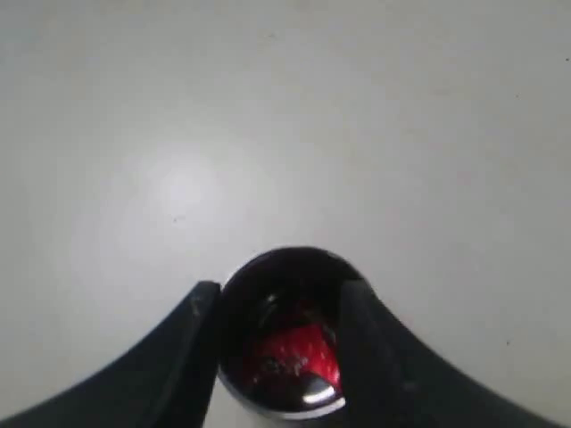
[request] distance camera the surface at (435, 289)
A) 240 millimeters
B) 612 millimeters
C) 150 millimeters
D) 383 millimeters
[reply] A
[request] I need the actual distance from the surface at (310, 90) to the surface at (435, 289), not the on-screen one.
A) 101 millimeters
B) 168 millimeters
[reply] B
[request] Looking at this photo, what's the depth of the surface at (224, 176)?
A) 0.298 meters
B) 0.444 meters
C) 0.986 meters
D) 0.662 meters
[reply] A
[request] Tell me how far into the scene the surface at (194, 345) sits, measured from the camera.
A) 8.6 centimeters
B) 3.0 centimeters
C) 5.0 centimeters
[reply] A
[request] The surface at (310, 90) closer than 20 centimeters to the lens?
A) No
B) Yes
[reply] A
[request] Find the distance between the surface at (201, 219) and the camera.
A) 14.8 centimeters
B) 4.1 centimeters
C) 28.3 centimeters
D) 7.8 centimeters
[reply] C
